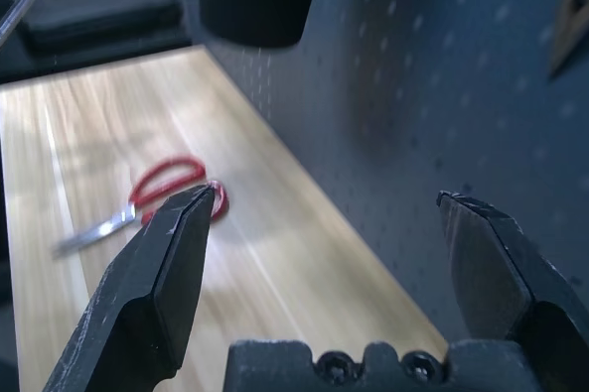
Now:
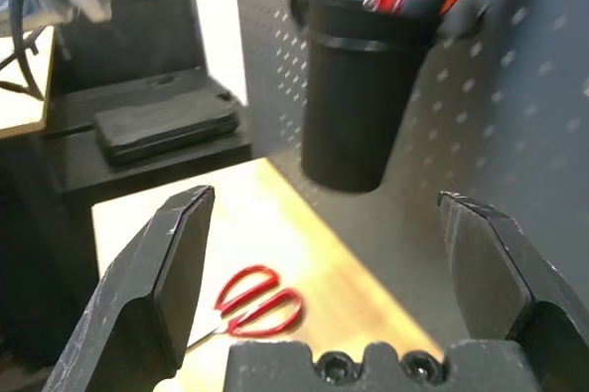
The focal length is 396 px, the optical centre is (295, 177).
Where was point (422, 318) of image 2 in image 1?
[350, 212]
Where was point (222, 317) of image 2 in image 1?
[137, 209]
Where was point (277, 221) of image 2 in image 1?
[210, 114]
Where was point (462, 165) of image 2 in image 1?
[398, 30]
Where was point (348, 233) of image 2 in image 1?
[283, 126]
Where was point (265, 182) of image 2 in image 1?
[201, 72]
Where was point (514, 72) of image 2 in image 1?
out of view
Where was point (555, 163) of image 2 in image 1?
[499, 15]
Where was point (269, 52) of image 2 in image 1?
out of view
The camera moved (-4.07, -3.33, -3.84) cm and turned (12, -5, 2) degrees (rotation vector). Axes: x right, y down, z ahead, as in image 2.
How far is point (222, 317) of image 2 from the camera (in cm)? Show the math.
Same point in image 1: (137, 209)
Lens distortion: small
With the camera's turn undone = (137, 209) rotated by (-12, 5, -2) degrees = (173, 298)
Parallax in x = 173 − 222 = -49 px
Pixels from centre = 173 − 295 = -122 px
Depth = (focal length × move right − pixels from centre × move ahead) ÷ parallax = (396 × (-4.07) − (-122) × (-3.84)) ÷ (-49) = (-1611.72 − 468.48) ÷ (-49) = -2080.2 ÷ (-49) = 42.5 cm
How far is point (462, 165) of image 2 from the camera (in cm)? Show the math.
Same point in image 1: (398, 30)
Lens distortion: small
With the camera's turn undone = (398, 30) rotated by (-12, 5, -2) degrees = (426, 112)
Parallax in y = 112 − 165 = -53 px
Pixels from centre = 112 − 177 = -65 px
Depth = (focal length × move down − pixels from centre × move ahead) ÷ parallax = (396 × (-3.33) − (-65) × (-3.84)) ÷ (-53) = (-1318.68 − 249.6) ÷ (-53) = -1568.28 ÷ (-53) = 29.6 cm
